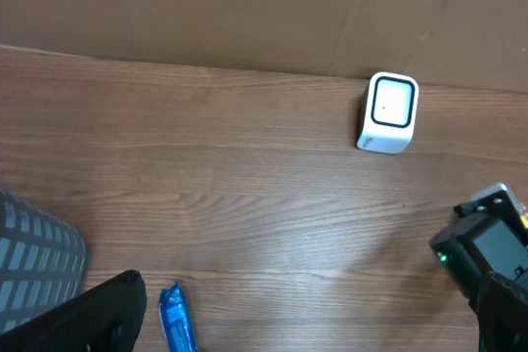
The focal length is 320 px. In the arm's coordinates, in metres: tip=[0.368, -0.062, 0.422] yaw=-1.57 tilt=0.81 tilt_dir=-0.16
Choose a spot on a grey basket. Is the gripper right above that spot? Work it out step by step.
Grey basket: at (40, 248)
Where the gripper would land: (261, 289)
Error right in the image ≈ -0.239 m
Error up in the image ≈ 0.037 m
Image right, in the arm's axes = (cos(yaw), sin(yaw)) = (cos(-1.57), sin(-1.57)) = (0.001, -1.000)
Image up, in the arm's axes = (-sin(yaw), cos(yaw)) = (1.000, 0.001)
Move = error right × image right + error up × image up = -0.239 × (0.001, -1.000) + 0.037 × (1.000, 0.001) = (0.037, 0.239) m
Target = tip + move = (0.368, -0.062) + (0.037, 0.239) = (0.405, 0.177) m
Distance to move = √(0.037² + 0.239²) = 0.242 m
Lined up (within 0.02 m)? 0.242 ≥ 0.02, so no
